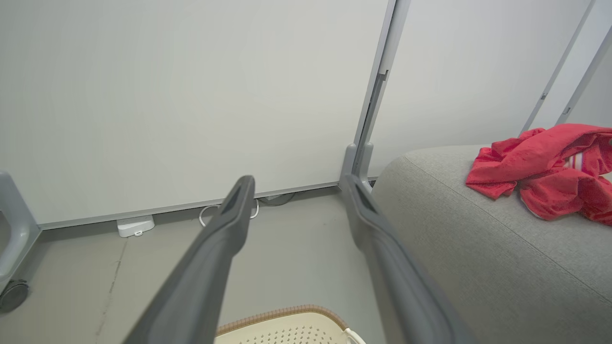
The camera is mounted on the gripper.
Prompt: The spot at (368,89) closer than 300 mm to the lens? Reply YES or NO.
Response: NO

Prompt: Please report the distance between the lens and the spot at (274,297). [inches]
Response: 22.8

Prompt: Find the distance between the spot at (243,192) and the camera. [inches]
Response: 3.6

